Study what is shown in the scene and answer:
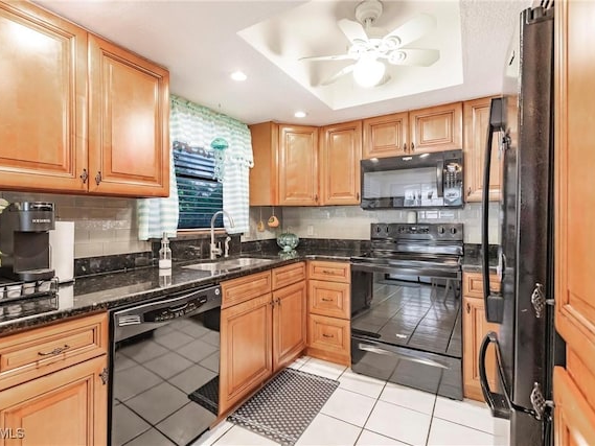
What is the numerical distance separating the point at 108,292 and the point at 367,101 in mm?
2324

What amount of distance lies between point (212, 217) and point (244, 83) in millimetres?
1126

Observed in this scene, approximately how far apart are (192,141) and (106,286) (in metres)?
1.39

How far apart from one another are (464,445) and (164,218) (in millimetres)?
2329

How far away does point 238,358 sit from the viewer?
2005 millimetres

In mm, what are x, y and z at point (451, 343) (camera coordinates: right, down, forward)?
(1097, 862, 2277)

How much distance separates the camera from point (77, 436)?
1.17m

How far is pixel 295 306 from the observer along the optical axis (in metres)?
2.66

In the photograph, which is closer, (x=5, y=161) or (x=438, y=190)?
(x=5, y=161)

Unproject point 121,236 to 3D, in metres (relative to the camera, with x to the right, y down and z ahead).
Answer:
(-1.19, 0.09, 2.07)

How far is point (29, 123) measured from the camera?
132cm

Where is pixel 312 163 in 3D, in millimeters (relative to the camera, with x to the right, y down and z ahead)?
(143, -606, 3175)

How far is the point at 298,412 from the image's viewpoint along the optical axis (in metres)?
2.03

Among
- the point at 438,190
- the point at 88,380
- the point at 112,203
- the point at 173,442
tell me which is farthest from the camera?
the point at 438,190

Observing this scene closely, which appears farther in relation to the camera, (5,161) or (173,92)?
(173,92)

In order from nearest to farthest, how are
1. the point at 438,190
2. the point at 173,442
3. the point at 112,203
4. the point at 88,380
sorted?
the point at 88,380 → the point at 173,442 → the point at 112,203 → the point at 438,190

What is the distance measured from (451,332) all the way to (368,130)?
1.85m

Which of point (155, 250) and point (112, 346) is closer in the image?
point (112, 346)

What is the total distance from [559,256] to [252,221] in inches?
110

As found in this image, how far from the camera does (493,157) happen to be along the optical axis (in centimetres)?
240

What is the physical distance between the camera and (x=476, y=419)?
2023 millimetres

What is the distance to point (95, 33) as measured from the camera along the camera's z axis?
5.06ft

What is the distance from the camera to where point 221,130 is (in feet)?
9.11
